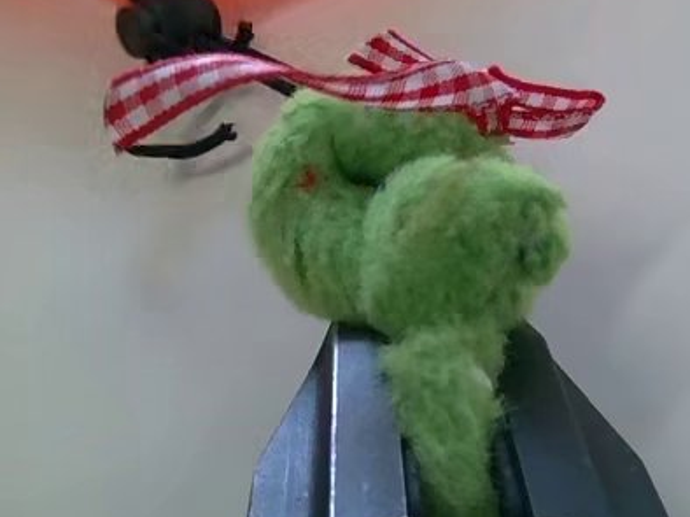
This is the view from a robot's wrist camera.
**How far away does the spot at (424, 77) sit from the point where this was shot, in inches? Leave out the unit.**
3.4

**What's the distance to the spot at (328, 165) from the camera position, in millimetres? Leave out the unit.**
86

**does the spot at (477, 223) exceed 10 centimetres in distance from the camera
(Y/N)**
N

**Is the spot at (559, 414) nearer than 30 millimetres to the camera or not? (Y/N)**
N

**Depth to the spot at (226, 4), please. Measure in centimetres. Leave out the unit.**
16.8

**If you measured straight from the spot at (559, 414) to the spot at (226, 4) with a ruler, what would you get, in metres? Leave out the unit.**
0.136

